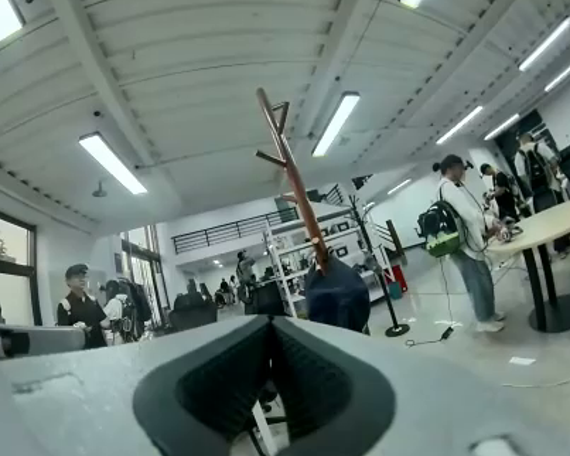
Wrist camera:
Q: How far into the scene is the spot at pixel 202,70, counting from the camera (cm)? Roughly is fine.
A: 146 centimeters.
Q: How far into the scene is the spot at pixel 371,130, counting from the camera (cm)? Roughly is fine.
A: 328 centimeters.
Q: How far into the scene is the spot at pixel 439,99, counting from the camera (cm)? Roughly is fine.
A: 279 centimeters.
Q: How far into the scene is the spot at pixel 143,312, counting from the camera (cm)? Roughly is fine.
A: 373 centimeters.
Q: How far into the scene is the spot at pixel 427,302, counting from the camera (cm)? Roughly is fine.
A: 266 centimeters.
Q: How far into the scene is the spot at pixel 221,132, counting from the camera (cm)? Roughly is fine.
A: 232 centimeters.
